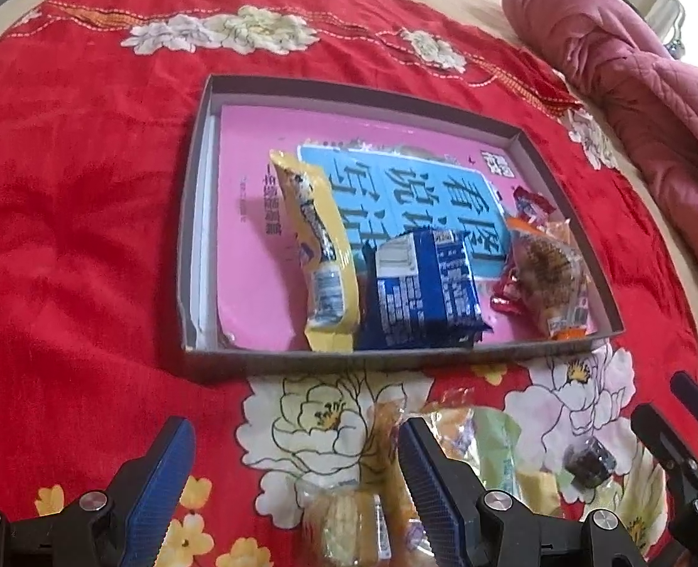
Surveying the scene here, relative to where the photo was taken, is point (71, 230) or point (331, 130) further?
point (331, 130)

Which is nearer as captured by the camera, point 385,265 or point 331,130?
point 385,265

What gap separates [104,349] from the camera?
0.155 metres

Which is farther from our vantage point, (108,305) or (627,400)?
(627,400)

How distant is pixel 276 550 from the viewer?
137 millimetres

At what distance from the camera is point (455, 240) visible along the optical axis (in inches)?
7.87

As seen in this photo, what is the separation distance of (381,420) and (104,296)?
0.155 m

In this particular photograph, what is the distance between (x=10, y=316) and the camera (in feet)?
0.461

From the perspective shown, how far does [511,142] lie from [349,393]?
0.318 meters

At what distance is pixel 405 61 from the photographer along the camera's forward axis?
0.397 meters

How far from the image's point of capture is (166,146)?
0.233 metres

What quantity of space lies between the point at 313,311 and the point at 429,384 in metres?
0.075

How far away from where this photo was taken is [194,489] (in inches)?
5.45

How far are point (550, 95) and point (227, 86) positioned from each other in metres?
0.461

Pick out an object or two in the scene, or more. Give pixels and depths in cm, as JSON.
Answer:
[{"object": "wrapped round biscuit", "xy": [346, 527], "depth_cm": 13.7}, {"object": "yellow packet", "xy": [318, 251], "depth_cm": 19.1}, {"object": "dark blue packet", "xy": [425, 289], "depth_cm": 19.2}]

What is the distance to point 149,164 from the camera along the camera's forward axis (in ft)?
0.721

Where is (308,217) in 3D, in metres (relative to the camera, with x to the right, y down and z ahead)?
(-0.020, -0.034, 0.197)

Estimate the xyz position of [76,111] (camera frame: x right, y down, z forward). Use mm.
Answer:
(-203, -141, 224)
